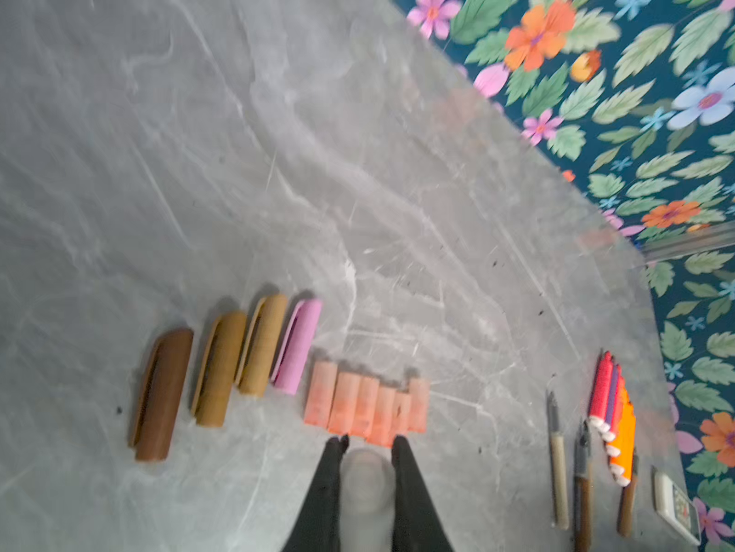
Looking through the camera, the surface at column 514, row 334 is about 34.7 centimeters away.
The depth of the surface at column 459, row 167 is 36.3 centimeters.
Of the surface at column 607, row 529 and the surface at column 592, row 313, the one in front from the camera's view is the surface at column 607, row 529.
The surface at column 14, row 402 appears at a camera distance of 13.1 centimeters.
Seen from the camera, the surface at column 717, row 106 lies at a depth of 42.9 centimeters.
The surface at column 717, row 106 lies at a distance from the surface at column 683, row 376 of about 49.1 centimeters.
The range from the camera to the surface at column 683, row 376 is 62.4 centimeters.
